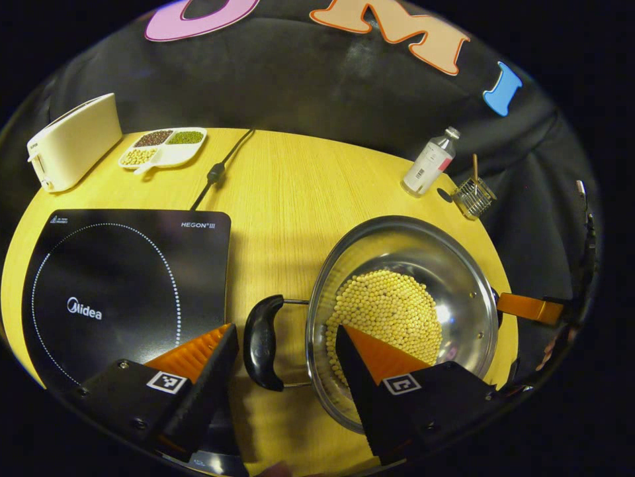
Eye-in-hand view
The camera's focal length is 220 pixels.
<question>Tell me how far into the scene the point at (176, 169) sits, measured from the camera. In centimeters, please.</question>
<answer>Around 26.3 centimeters</answer>
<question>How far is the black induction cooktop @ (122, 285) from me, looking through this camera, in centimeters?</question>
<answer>Around 10.7 centimeters</answer>
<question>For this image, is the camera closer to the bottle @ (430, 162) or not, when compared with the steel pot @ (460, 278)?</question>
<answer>No</answer>
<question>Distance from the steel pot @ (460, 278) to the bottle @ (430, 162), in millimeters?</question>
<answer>Around 245 millimeters</answer>
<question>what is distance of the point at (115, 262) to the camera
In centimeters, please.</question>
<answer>Around 11.3 centimeters</answer>
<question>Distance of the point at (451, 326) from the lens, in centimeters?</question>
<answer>Around 21.3 centimeters</answer>
